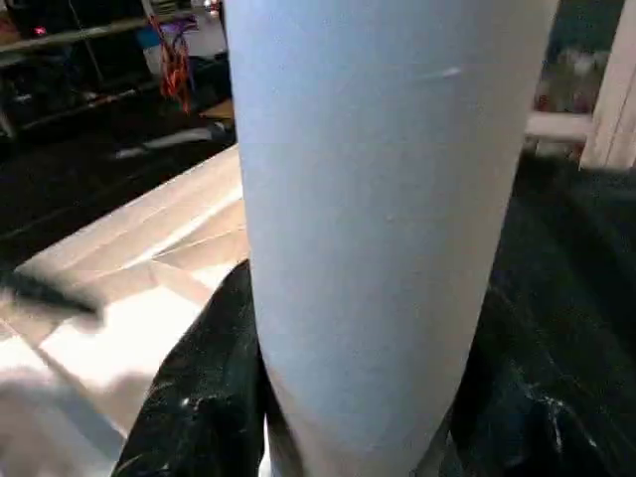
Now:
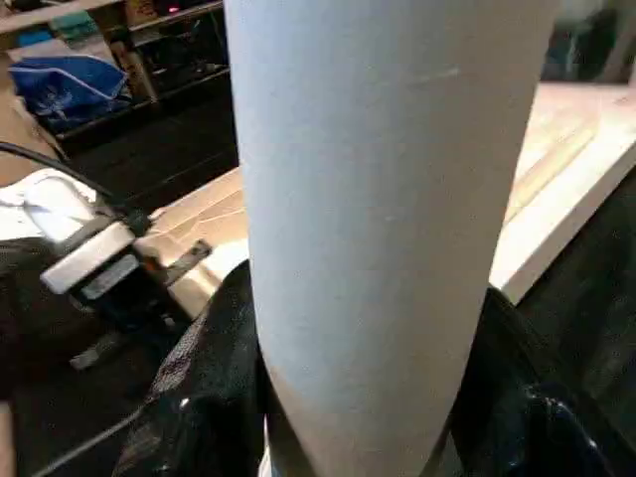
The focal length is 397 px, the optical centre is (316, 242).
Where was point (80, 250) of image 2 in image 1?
out of view
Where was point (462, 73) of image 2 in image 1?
on the gripper
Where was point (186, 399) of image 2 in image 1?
on the gripper
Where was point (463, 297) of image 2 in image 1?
on the gripper
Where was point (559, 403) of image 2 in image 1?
on the gripper
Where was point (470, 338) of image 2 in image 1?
on the gripper
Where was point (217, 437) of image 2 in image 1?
on the gripper
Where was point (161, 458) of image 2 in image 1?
on the gripper
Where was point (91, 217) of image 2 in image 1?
out of view
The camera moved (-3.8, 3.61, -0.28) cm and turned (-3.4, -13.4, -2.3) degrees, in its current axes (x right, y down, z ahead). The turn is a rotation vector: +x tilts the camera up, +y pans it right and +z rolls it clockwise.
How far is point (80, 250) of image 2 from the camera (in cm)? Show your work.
In image 1: out of view, so can't triangulate
Estimated depth ≈ 24.6 cm
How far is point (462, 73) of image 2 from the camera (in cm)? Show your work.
In image 1: it moves with the camera, so can't triangulate
Estimated depth ≈ 4.3 cm
